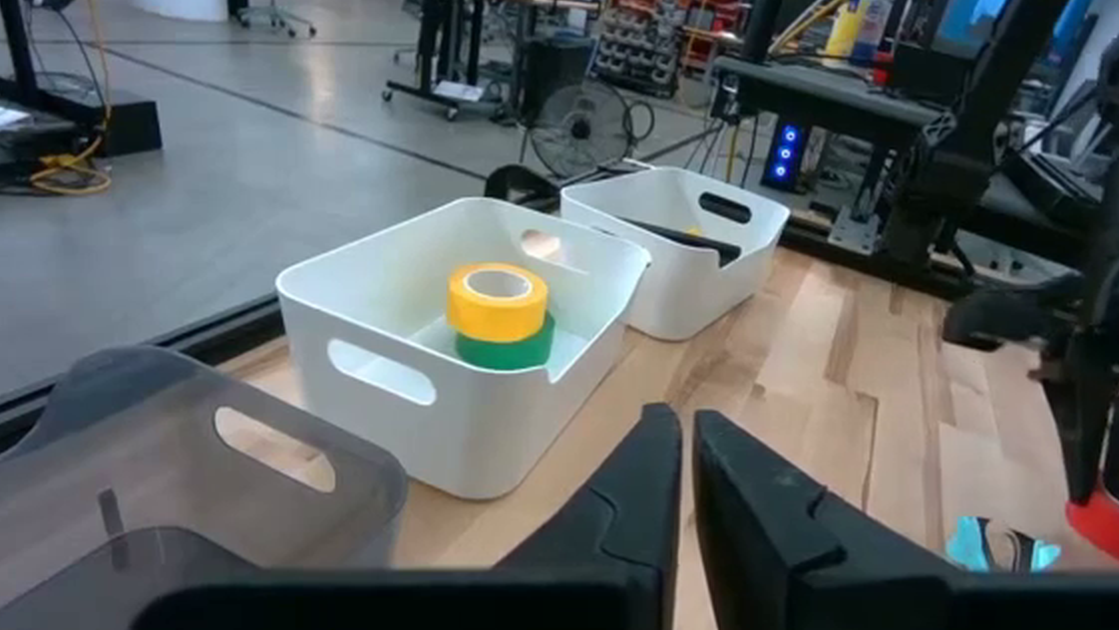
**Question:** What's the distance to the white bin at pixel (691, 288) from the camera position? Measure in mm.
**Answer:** roughly 479 millimetres

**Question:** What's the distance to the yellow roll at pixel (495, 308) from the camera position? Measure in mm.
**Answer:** roughly 381 millimetres

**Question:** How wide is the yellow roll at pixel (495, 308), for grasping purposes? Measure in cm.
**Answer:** roughly 5.9 centimetres

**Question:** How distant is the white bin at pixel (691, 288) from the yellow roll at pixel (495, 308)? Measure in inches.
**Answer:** roughly 6.3 inches

